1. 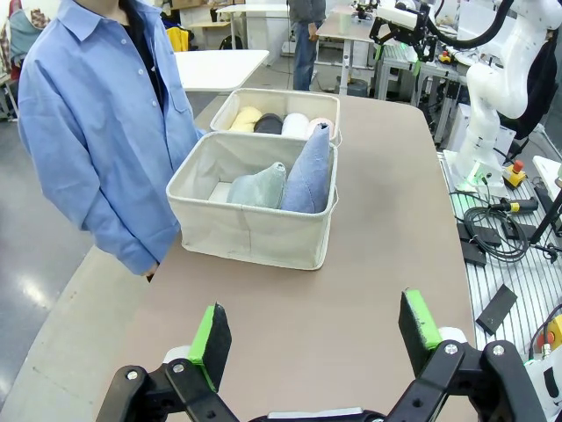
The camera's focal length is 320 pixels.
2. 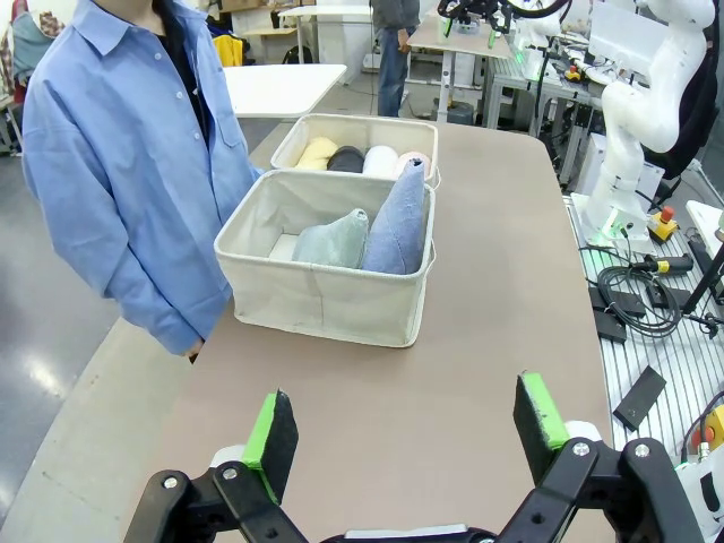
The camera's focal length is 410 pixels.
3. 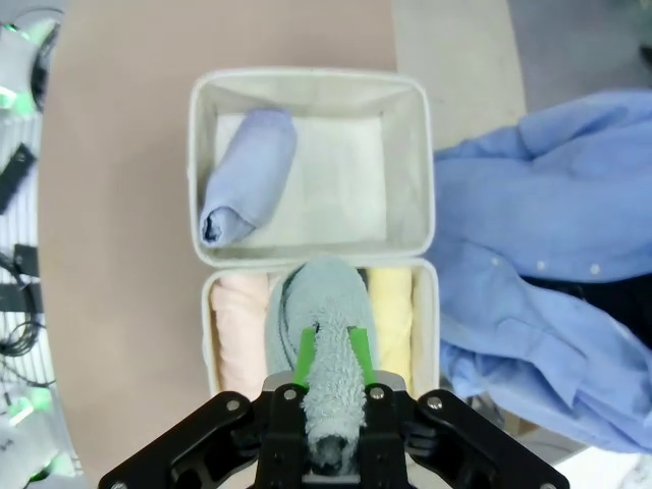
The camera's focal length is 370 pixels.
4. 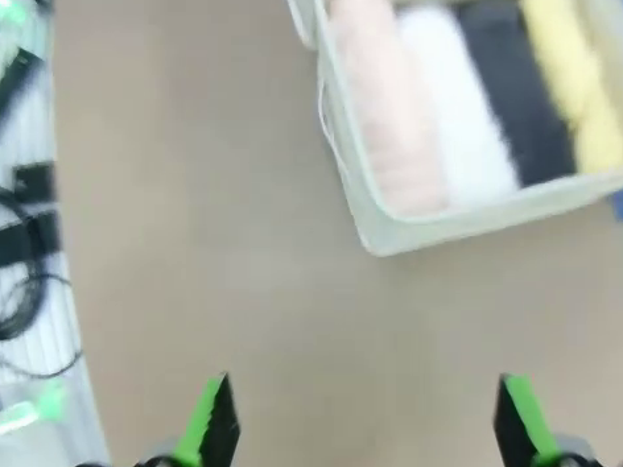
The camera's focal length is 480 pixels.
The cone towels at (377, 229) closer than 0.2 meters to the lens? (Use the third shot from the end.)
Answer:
No.
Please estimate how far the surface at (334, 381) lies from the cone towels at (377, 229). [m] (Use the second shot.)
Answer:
Straight-line distance, the surface at (334, 381) to the cone towels at (377, 229): 0.217 meters.
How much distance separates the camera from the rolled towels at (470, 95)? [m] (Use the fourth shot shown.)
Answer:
The distance between the lens and the rolled towels at (470, 95) is 0.392 meters.
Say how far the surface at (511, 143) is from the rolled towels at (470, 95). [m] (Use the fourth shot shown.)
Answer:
Straight-line distance, the surface at (511, 143) to the rolled towels at (470, 95): 0.056 meters.
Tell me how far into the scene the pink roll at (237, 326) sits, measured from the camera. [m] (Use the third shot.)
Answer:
The range from the camera to the pink roll at (237, 326) is 0.436 meters.
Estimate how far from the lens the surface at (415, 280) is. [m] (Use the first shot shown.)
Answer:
The distance between the lens and the surface at (415, 280) is 0.552 meters.
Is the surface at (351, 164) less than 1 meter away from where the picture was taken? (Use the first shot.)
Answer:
Yes.
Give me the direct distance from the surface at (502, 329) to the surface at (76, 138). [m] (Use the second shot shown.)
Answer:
The direct distance between the surface at (502, 329) and the surface at (76, 138) works out to 0.694 meters.
